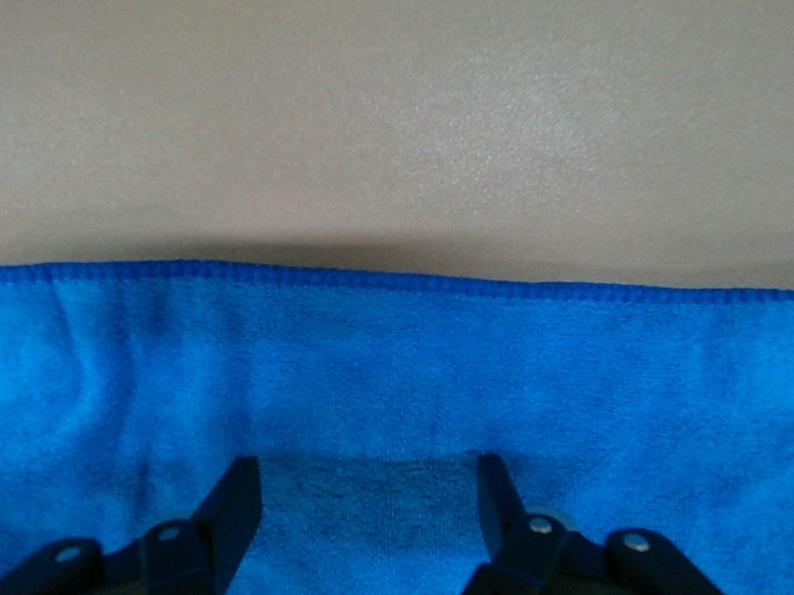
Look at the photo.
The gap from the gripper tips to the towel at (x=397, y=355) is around 4.6 centimetres.
